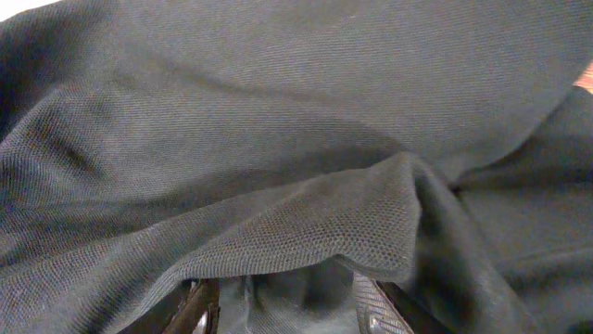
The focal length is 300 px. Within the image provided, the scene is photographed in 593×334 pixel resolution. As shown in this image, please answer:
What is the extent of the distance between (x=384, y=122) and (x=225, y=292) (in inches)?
3.51

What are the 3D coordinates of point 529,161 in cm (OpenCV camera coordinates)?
(10.7, -0.2, 13.5)

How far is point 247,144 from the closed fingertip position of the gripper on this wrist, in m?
0.05

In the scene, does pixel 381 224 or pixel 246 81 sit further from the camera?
pixel 246 81

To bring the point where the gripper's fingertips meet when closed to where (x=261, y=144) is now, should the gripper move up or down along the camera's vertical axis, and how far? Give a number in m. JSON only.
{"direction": "up", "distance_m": 0.043}

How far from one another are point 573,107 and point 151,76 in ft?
0.62

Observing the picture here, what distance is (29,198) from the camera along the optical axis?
0.12 m

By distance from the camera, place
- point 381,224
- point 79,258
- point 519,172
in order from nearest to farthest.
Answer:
point 381,224
point 79,258
point 519,172

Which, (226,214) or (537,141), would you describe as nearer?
(226,214)

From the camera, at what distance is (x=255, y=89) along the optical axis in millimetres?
116

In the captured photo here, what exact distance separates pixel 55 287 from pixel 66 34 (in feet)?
0.33

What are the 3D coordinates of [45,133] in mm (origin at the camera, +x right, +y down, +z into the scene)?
(-93, -12, 112)

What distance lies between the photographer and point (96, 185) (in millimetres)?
119

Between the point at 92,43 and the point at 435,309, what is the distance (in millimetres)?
177

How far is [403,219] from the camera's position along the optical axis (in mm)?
83

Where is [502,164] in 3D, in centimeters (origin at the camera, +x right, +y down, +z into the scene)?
(9.4, -0.1, 13.4)

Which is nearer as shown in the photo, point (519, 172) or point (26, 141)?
point (26, 141)

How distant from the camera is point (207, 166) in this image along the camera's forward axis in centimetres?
12.2

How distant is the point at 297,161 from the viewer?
12.2 cm

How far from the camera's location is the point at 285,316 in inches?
4.90

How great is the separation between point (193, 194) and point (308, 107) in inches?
2.33

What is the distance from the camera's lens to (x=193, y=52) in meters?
0.12

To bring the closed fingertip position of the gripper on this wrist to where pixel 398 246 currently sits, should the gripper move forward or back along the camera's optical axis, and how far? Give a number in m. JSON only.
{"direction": "back", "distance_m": 0.017}

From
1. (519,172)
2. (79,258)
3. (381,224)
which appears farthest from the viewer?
(519,172)

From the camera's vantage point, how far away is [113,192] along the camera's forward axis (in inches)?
4.75

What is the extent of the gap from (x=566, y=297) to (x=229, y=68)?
0.615 ft

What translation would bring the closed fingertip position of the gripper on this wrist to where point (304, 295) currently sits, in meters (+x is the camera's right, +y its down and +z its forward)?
(0.005, 0.019, 0.029)
